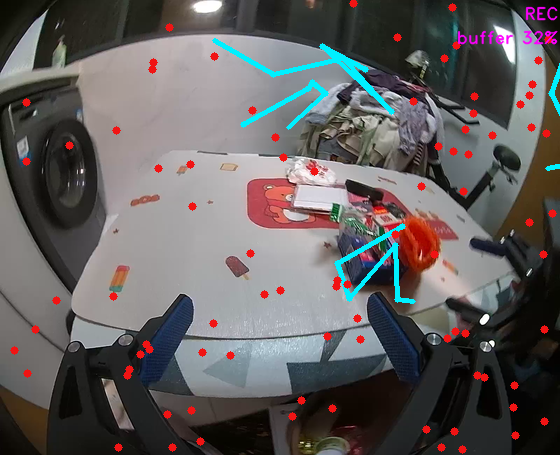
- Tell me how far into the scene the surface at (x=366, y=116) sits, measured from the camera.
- It's roughly 84.4 centimetres from the lens.
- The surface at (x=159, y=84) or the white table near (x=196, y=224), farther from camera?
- The surface at (x=159, y=84).
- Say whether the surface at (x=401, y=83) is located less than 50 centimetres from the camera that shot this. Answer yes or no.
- No.
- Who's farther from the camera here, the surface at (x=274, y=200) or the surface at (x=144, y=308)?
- Probably the surface at (x=274, y=200).
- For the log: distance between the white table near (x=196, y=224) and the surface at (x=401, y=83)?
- About 120.8 centimetres apart.
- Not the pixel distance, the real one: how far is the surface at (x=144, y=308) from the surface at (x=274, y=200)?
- Straight line: 29.4 centimetres.
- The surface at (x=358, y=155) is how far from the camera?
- Somewhere near 88.8 centimetres.
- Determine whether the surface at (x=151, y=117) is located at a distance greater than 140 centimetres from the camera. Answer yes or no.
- No.
